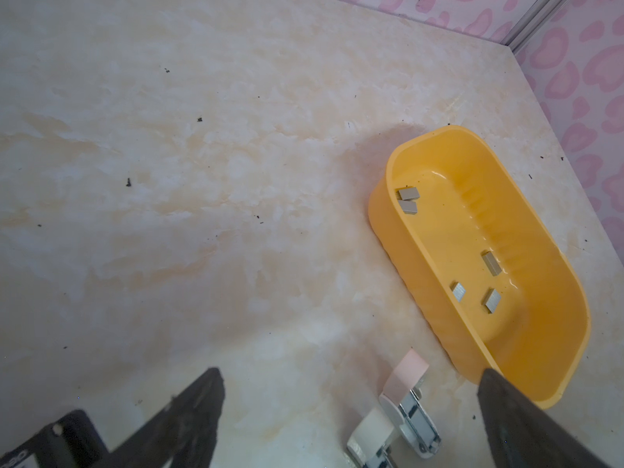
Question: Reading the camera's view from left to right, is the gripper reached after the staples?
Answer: No.

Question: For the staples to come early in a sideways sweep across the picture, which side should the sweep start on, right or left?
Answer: Right.

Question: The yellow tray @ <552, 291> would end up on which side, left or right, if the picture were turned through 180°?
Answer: Left.

